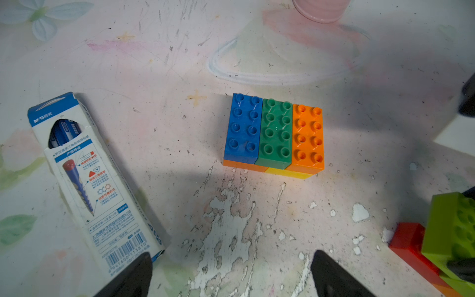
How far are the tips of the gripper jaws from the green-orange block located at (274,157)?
~8.9 cm.
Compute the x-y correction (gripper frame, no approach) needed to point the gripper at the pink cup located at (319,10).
Right: 13.6 cm / up: 16.3 cm.
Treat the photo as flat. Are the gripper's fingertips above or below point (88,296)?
Above.
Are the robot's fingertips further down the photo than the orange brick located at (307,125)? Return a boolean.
True.
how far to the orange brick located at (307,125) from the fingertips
~13.5 cm.
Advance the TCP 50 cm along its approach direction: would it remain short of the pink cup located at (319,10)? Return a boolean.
False
